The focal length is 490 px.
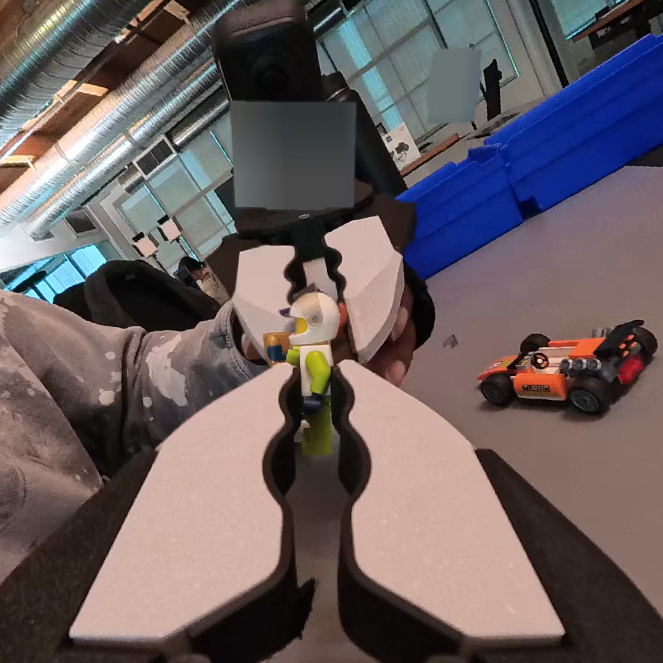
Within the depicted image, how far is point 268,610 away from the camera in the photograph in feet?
0.212

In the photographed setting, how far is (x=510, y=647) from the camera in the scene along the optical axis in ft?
0.190

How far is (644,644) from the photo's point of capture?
2.29 inches

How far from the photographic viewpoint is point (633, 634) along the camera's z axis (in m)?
0.059

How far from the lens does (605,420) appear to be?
25.3 centimetres

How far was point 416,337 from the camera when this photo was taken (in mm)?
254

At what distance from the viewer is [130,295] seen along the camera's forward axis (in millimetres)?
1325

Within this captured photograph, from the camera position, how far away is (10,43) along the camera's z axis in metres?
3.563

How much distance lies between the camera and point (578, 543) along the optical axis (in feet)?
0.240
